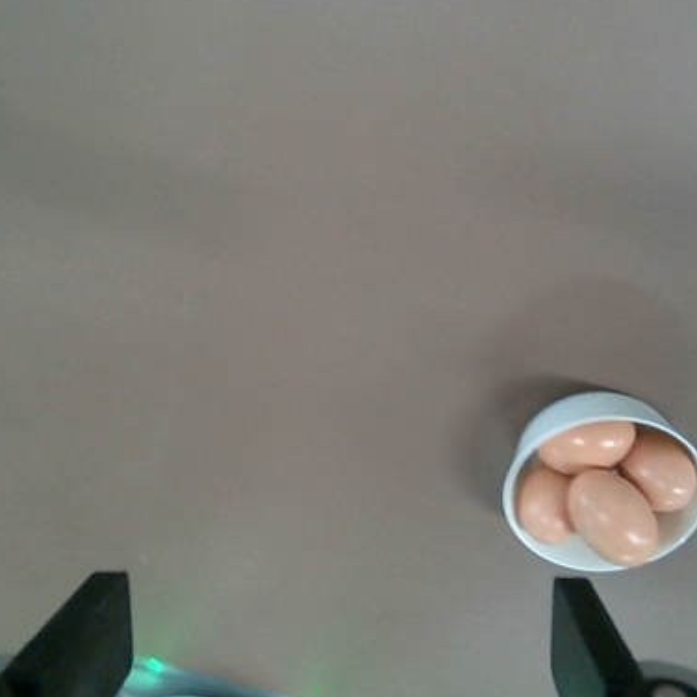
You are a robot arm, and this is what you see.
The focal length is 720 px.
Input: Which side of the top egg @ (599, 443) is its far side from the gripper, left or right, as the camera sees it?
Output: Right
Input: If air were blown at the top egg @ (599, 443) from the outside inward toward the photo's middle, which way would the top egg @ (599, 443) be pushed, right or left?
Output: Left
